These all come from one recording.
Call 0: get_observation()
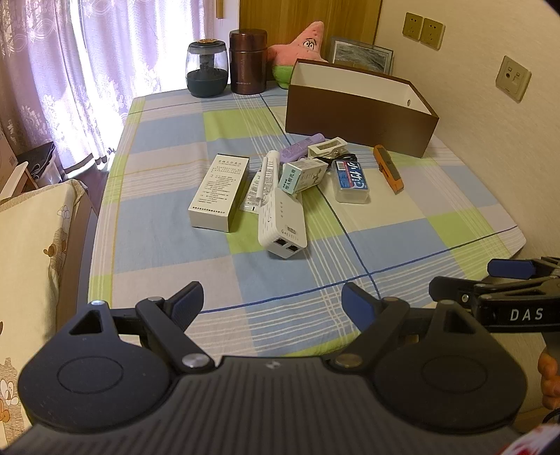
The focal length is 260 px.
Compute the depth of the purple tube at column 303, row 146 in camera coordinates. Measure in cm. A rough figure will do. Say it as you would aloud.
Fifty centimetres.

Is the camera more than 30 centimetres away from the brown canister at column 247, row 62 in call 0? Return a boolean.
True

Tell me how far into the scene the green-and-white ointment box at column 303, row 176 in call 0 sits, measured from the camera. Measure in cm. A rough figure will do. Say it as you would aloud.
Thirty-six centimetres.

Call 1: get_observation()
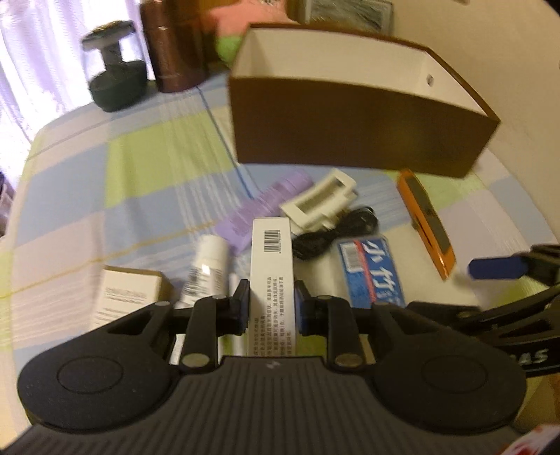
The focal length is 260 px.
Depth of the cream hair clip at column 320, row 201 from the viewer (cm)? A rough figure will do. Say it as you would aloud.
Twenty-six centimetres.

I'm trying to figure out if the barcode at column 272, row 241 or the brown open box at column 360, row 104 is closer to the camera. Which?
The barcode.

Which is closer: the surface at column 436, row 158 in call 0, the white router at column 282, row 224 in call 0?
The white router at column 282, row 224 in call 0.

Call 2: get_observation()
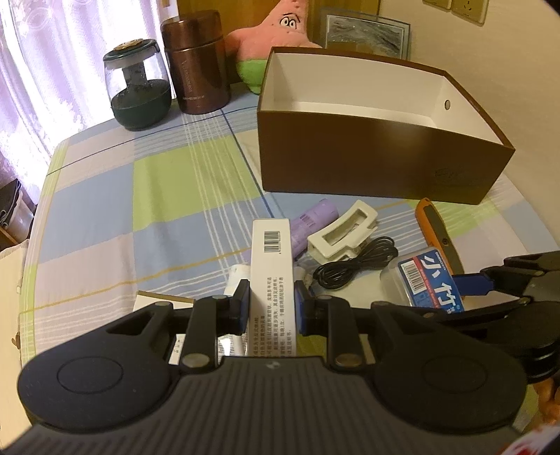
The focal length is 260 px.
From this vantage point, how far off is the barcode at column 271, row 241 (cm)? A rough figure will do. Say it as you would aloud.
Seventeen centimetres.

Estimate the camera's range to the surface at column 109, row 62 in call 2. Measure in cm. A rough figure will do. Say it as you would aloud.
Thirty-one centimetres.

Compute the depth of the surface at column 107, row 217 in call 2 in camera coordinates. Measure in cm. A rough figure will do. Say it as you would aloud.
Thirty-one centimetres.

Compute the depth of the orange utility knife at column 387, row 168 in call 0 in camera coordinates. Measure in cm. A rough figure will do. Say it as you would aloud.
Forty-seven centimetres.

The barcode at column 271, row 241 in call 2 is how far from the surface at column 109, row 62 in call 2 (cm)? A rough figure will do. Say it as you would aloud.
Forty-two centimetres.

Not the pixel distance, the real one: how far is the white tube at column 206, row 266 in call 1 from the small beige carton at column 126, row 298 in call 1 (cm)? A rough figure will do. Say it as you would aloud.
Seven centimetres.

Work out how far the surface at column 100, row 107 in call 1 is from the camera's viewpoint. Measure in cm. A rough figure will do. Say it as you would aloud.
Forty centimetres.

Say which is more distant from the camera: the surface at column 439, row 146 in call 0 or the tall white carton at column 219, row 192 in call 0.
The surface at column 439, row 146 in call 0.

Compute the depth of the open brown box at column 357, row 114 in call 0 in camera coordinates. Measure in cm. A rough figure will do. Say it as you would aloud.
Fifty centimetres.

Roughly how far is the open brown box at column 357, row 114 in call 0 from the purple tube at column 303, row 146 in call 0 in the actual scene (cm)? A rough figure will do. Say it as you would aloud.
Fourteen centimetres.

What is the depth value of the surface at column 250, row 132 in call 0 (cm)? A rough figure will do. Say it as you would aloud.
Fifty-six centimetres.

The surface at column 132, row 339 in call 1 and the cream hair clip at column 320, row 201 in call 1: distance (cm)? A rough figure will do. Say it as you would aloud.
Twenty-two centimetres.

